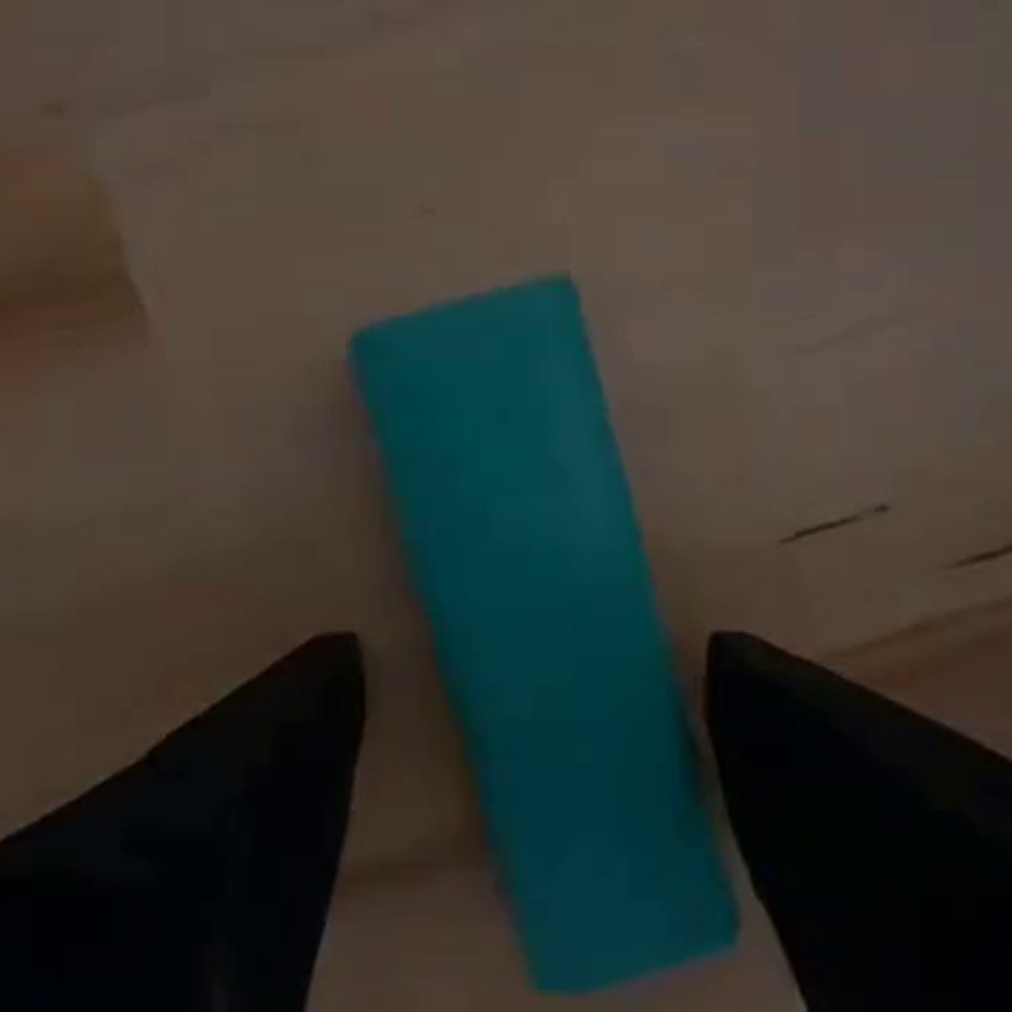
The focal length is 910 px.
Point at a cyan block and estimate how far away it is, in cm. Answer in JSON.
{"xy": [538, 619], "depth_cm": 9.3}
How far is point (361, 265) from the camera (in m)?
0.099
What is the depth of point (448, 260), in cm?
10.0
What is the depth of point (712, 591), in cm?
10.5
